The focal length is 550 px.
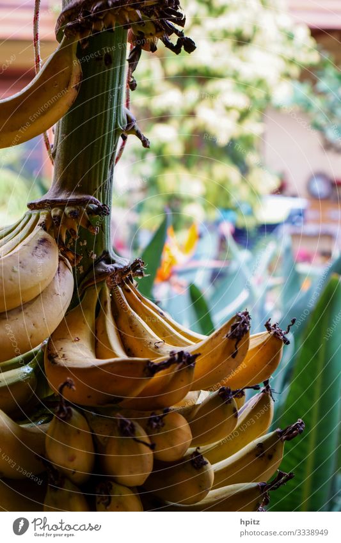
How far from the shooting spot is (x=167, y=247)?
1235 millimetres

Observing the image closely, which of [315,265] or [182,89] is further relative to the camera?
[182,89]

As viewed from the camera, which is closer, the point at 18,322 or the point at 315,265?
the point at 18,322

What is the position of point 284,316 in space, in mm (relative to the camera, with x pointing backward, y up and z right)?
(-991, -81, 204)

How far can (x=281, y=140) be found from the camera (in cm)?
381

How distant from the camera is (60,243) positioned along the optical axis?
459 mm

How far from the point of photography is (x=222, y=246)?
122 inches

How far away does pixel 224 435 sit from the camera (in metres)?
0.45

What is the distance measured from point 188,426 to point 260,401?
0.43 ft

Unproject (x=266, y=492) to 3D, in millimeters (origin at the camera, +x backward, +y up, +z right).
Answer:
(-471, -188, 82)

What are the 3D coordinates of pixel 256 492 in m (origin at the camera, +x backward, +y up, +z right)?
(-0.47, -0.19, 0.07)

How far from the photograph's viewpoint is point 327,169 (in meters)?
4.13

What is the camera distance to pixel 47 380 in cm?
44

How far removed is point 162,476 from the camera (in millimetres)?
430

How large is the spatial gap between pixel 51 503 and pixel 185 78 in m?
3.62

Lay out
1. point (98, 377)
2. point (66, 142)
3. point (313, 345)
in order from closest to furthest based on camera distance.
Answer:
point (98, 377)
point (66, 142)
point (313, 345)

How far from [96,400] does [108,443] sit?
3 cm

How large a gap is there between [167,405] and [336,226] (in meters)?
2.91

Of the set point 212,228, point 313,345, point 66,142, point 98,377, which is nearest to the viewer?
point 98,377

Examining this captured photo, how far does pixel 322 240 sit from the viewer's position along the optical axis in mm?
3406

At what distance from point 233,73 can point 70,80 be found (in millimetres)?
3487

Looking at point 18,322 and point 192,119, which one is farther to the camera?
point 192,119

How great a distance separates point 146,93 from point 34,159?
0.88 metres
